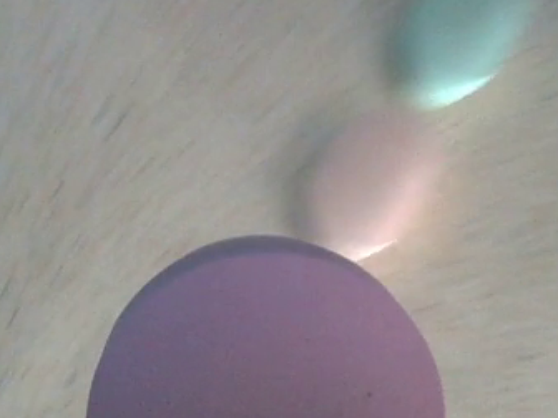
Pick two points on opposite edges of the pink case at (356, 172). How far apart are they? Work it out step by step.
Actual size ~ 4.2 cm
Edges: (323, 148), (414, 215)
Apparent size = sqrt((414 - 323)**2 + (215 - 148)**2) = 113 px
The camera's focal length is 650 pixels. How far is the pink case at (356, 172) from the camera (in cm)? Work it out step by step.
Depth = focal length * actual size / apparent size = 650 * 4.2 / 113 = 24.2 cm
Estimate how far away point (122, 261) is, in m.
0.258
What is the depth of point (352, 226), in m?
0.238
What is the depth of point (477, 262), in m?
0.264
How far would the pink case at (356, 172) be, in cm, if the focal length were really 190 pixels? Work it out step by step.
Depth = focal length * actual size / apparent size = 190 * 4.2 / 113 = 7.1 cm
